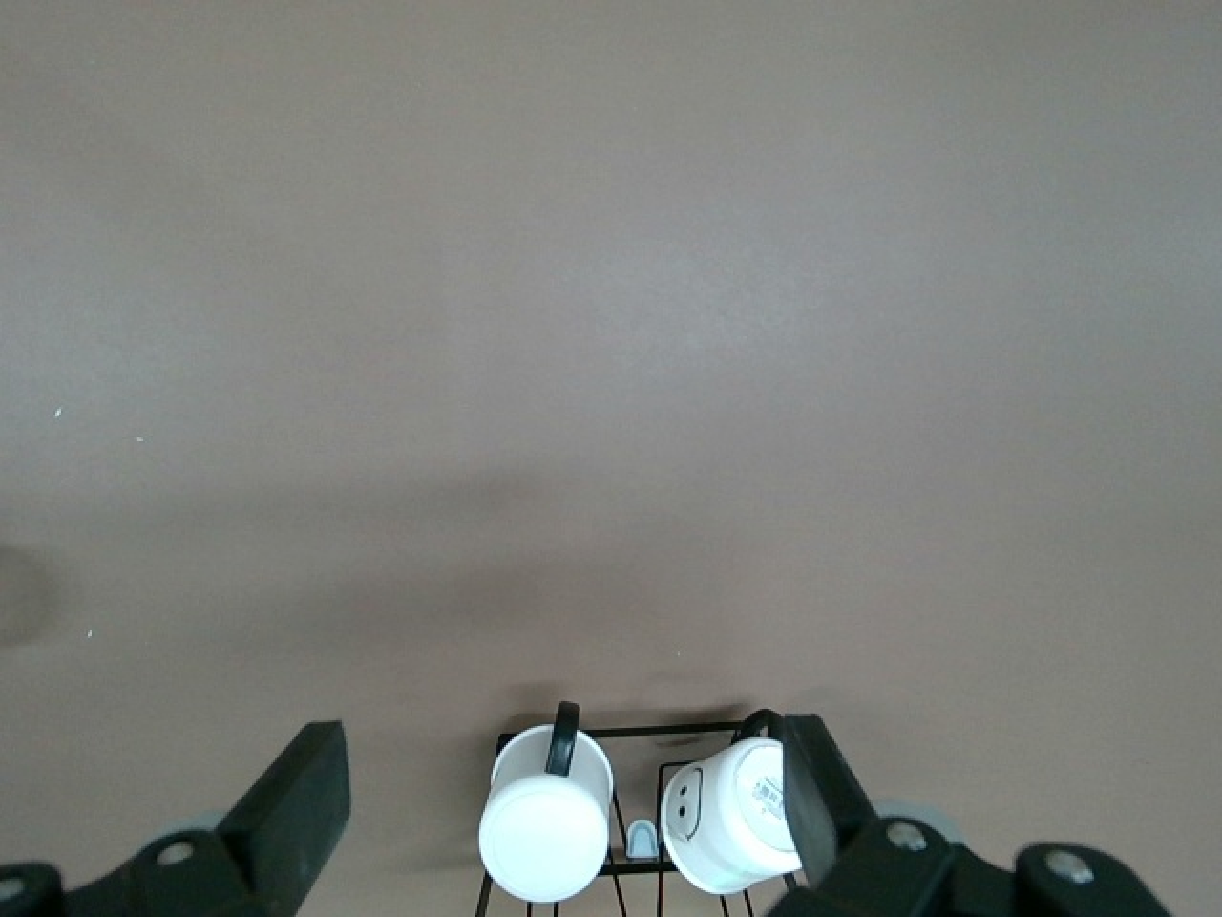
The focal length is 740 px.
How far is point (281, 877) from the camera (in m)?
0.119
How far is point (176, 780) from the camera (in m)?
0.636
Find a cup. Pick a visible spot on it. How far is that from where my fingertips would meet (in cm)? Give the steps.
Where the fingertips would meet: at (567, 730), depth: about 16.4 cm
Cup: at (545, 835), depth: about 48.8 cm
Forward = object depth - fingertip depth = 48.8 - 16.4 = 32.4 cm
Right of the fingertips: about -3.6 cm
Down from the fingertips: about 18.9 cm
Total distance = sqrt(forward^2 + right^2 + down^2) = sqrt(32.4^2 + (-3.6)^2 + 18.9^2) = 37.7 cm
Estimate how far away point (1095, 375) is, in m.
0.611
